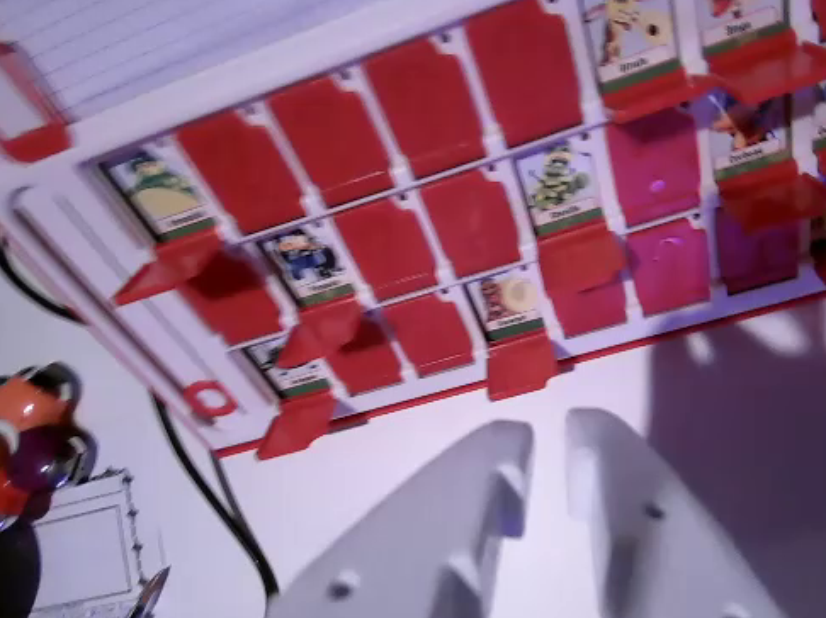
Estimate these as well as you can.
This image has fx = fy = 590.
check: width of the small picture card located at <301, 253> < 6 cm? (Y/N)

Y.

